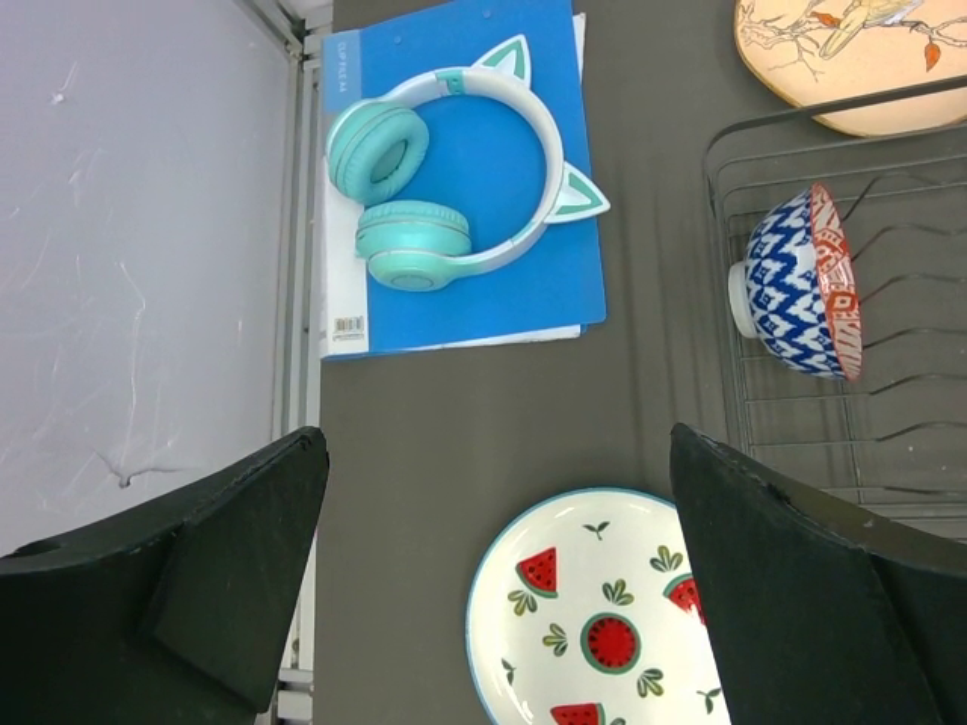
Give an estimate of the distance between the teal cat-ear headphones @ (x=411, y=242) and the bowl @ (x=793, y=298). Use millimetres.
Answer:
roughly 256 millimeters
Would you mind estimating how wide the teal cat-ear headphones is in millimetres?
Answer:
roughly 167 millimeters
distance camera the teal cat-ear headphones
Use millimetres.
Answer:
roughly 433 millimeters
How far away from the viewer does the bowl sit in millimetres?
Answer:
roughly 309 millimeters
